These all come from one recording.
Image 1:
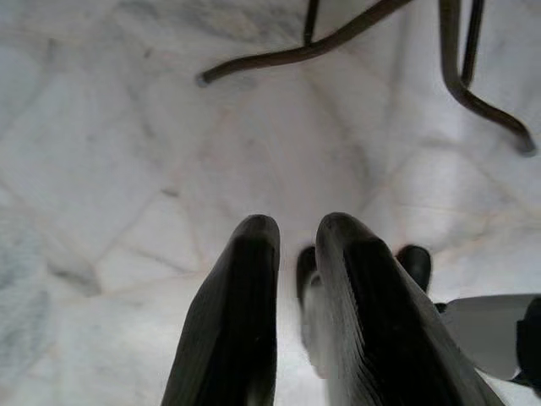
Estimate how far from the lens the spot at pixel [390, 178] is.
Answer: about 0.653 m
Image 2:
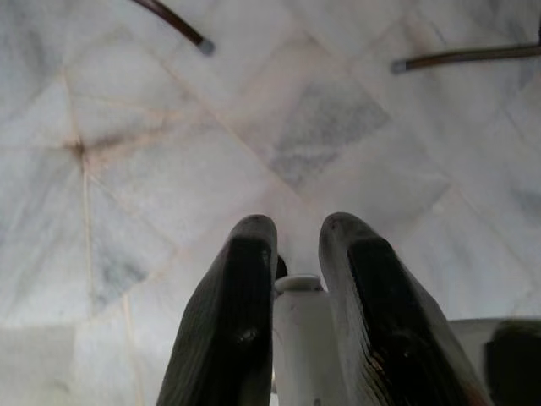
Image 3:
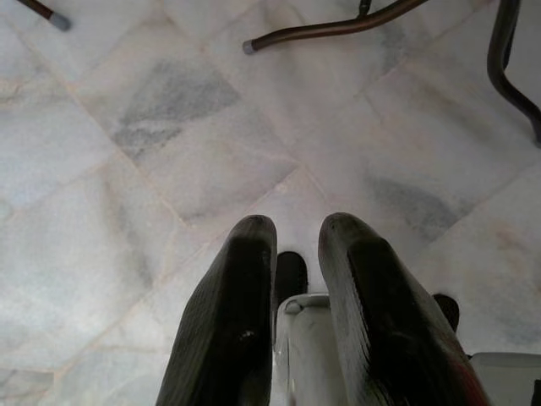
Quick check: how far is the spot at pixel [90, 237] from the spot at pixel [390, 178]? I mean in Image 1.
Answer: about 0.588 m
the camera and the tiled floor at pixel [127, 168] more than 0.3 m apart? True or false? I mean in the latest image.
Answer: true
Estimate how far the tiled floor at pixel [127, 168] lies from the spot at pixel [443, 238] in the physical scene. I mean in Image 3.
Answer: about 0.632 m
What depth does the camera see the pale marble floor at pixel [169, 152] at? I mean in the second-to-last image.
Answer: about 0.642 m
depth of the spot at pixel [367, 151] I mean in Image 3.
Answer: about 0.679 m
